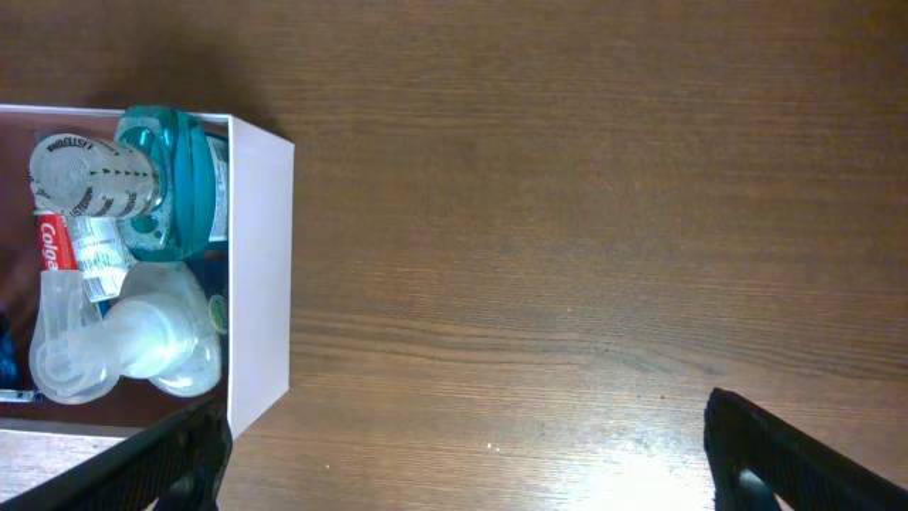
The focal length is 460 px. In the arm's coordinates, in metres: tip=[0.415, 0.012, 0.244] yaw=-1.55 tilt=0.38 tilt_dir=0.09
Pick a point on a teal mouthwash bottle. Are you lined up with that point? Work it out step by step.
Teal mouthwash bottle: pixel (144, 178)
Going straight down, the gripper lands at: (460, 284)
Error right in the image ≈ -0.139 m
Error up in the image ≈ 0.062 m
Image right, in the arm's axes = (cos(yaw), sin(yaw)) = (cos(-1.55), sin(-1.55)) = (0.021, -1.000)
Image up, in the arm's axes = (-sin(yaw), cos(yaw)) = (1.000, 0.021)
Move = error right · image right + error up · image up = -0.139 · (0.021, -1.000) + 0.062 · (1.000, 0.021) = (0.059, 0.140) m
New position = tip + move = (0.415, 0.012) + (0.059, 0.140) = (0.474, 0.152) m
Distance to move = √(0.059² + 0.140²) = 0.152 m
Lined up (within 0.02 m)? 0.152 ≥ 0.02, so no
